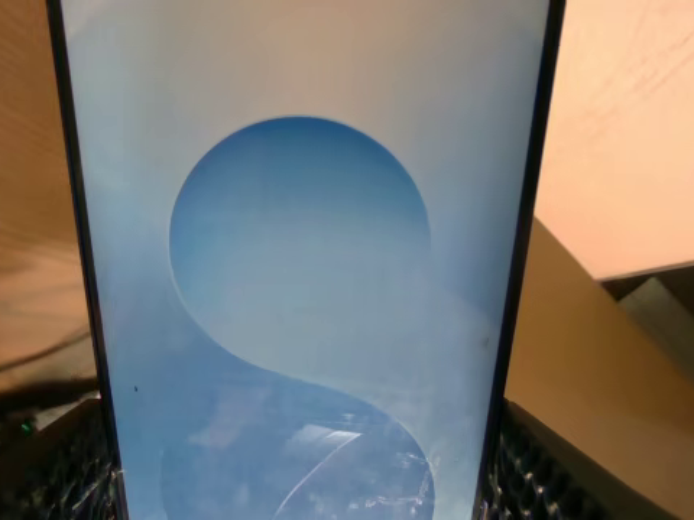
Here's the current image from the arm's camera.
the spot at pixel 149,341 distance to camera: 0.08 m
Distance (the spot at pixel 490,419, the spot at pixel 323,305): 0.04 m
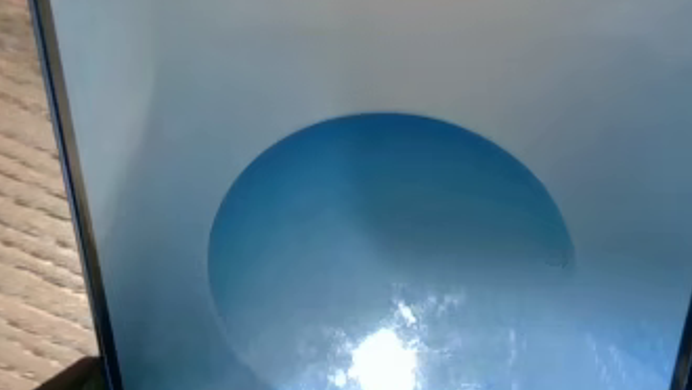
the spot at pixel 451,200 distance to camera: 0.07 m
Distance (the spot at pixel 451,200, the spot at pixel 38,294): 0.06 m
